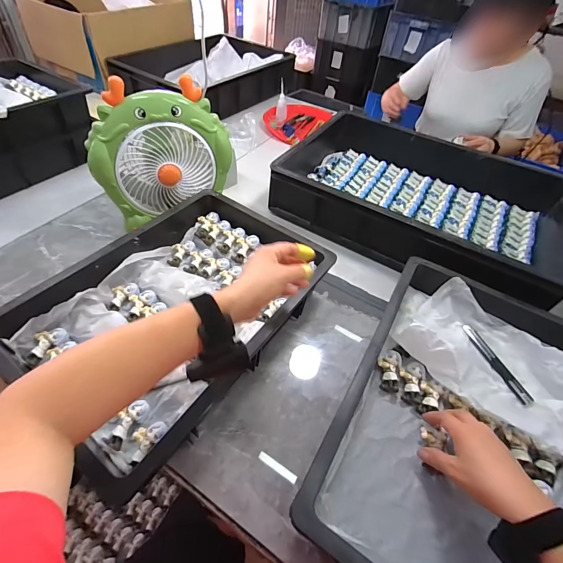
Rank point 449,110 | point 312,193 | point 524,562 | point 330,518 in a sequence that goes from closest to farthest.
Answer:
point 524,562 → point 330,518 → point 312,193 → point 449,110

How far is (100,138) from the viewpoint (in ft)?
1.678

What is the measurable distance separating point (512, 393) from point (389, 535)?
0.258 metres

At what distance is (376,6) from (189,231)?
2.025 meters

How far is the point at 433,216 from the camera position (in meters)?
0.755

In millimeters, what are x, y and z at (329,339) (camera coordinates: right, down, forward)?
(81, 99, 550)

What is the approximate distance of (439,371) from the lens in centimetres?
46.6

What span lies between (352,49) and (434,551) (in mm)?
2451

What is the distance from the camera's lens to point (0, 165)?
660 millimetres

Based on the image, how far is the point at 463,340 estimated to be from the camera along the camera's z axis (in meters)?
0.530

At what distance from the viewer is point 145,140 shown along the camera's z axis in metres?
0.547

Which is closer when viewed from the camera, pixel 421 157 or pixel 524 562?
pixel 524 562

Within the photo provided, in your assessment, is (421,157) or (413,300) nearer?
(413,300)

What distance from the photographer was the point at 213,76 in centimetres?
120.2

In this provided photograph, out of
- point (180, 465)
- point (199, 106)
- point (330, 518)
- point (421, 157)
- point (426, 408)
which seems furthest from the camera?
point (421, 157)

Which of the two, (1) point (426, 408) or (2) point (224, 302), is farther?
(1) point (426, 408)

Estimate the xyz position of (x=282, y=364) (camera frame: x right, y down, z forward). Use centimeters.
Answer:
(0.0, 13.1, 50.5)

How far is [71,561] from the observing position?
315 mm

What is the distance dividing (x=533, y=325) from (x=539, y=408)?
0.396 ft

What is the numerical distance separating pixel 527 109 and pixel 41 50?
1693 mm

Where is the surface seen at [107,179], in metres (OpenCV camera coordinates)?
(-0.317, -0.186, 0.556)

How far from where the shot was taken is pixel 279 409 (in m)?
0.462

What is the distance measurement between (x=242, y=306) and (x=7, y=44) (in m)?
1.401
